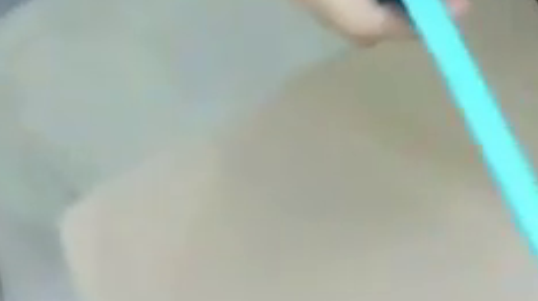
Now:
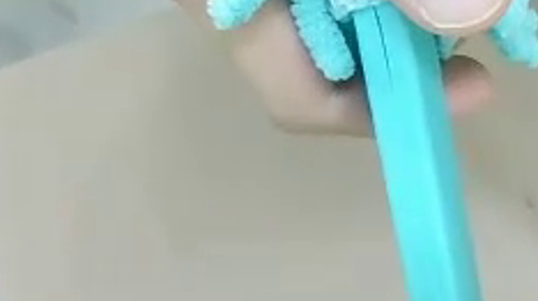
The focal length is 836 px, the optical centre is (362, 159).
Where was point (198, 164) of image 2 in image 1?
[269, 230]
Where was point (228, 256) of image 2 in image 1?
[310, 295]
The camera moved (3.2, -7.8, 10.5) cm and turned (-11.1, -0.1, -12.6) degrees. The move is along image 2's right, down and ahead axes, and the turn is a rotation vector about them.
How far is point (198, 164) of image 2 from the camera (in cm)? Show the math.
Same point in image 1: (269, 230)
Lens distortion: small
Corrected for the turn = (269, 230) rotated by (11.1, 0.1, 12.6) degrees = (275, 47)
Shift in y = 47 - 164 = -117 px
Pixels from centre = 47 - 159 = -112 px
Depth = (focal length · move down - pixels from centre · move ahead) / shift = (836 · (-7.8) - (-112) · 10.5) / (-117) = (-6520.8 - (-1176)) / (-117) = -5344.8 / (-117) = 45.7 cm
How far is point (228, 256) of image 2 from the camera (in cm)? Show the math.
Same point in image 1: (310, 295)
Lens distortion: small
Corrected for the turn = (310, 295) rotated by (11.1, 0.1, 12.6) degrees = (302, 119)
Shift in y = 119 - 256 = -137 px
Pixels from centre = 119 - 159 = -40 px
Depth = (focal length · move down - pixels from centre · move ahead) / shift = (836 · (-7.8) - (-40) · 10.5) / (-137) = (-6520.8 - (-420)) / (-137) = -6100.8 / (-137) = 44.5 cm
